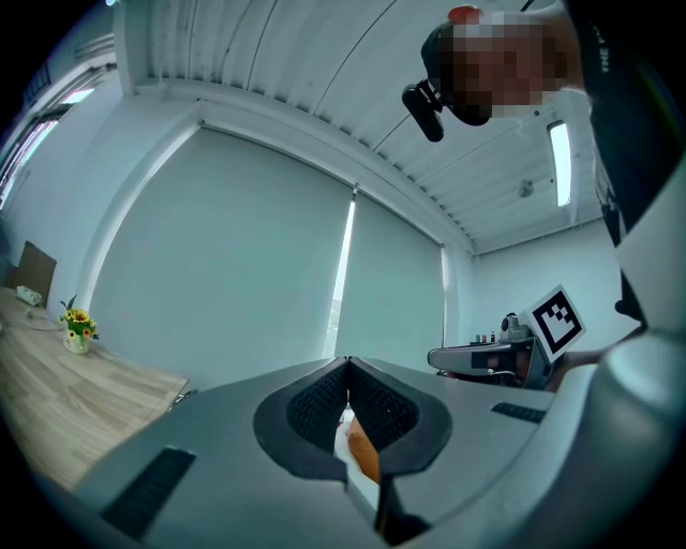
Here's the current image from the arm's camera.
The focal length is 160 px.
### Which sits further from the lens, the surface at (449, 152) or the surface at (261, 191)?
surface at (449, 152)

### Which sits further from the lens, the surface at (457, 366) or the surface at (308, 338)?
surface at (308, 338)

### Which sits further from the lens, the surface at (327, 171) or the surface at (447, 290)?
surface at (447, 290)

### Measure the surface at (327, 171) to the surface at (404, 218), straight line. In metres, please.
1.11

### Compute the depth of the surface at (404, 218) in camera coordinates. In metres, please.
1.95

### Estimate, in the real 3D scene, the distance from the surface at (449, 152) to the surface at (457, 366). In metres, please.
2.05

